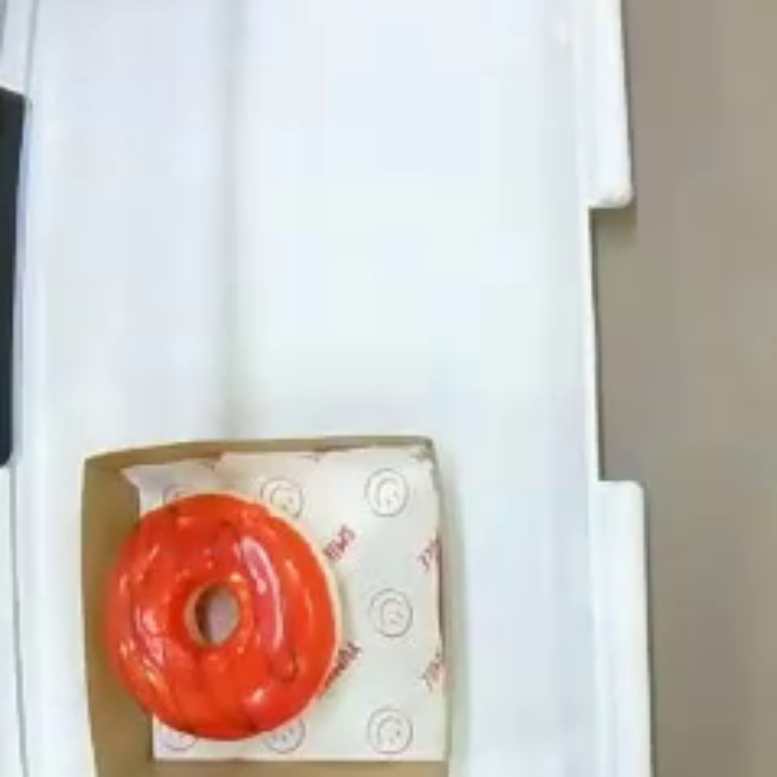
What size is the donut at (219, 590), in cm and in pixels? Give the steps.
Actual span ≈ 8.9 cm
Edge pixels: (221, 495), (221, 739)
Span in pixels = 739 − 495 = 244 px
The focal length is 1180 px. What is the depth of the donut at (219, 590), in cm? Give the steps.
Depth = focal length × actual span / span in pixels = 1180 × 8.9 / 244 = 43.0 cm
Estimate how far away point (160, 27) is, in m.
0.46
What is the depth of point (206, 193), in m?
0.45
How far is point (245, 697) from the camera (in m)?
0.41
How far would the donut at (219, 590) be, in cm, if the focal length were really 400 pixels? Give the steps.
Depth = focal length × actual span / span in pixels = 400 × 8.9 / 244 = 14.6 cm
